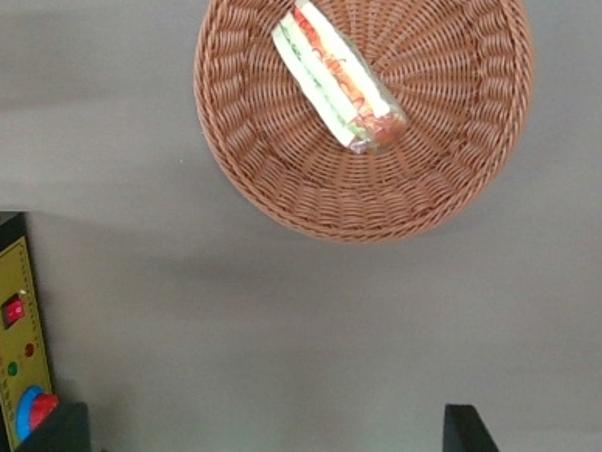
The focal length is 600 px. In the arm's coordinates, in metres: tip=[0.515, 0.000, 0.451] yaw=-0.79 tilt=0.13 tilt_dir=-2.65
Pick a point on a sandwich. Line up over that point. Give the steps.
Sandwich: at (339, 76)
Where the gripper would land: (317, 143)
Error right in the image ≈ 0.019 m
Error up in the image ≈ 0.068 m
Image right, in the arm's axes = (cos(yaw), sin(yaw)) = (cos(-0.79), sin(-0.79)) = (0.704, -0.710)
Image up, in the arm's axes = (-sin(yaw), cos(yaw)) = (0.710, 0.704)
Move = error right × image right + error up × image up = 0.019 × (0.704, -0.710) + 0.068 × (0.710, 0.704) = (0.062, 0.034) m
Target = tip + move = (0.515, 0.000) + (0.062, 0.034) = (0.577, 0.034) m
Length of the move = √(0.062² + 0.034²) = 0.071 m
Lined up to begin with (within 0.02 m)? 0.071 ≥ 0.02, so no
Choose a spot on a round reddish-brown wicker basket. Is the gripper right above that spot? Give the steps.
Round reddish-brown wicker basket: at (467, 151)
Where the gripper would land: (317, 143)
Error right in the image ≈ 0.141 m
Error up in the image ≈ -0.006 m
Image right, in the arm's axes = (cos(yaw), sin(yaw)) = (cos(-0.79), sin(-0.79)) = (0.704, -0.710)
Image up, in the arm's axes = (-sin(yaw), cos(yaw)) = (0.710, 0.704)
Move = error right × image right + error up × image up = 0.141 × (0.704, -0.710) + (-0.006) × (0.710, 0.704) = (0.095, -0.104) m
Target = tip + move = (0.515, 0.000) + (0.095, -0.104) = (0.610, -0.104) m
Length of the move = √(0.095² + (-0.104)²) = 0.141 m
Lined up (within 0.02 m)? 0.141 ≥ 0.02, so no
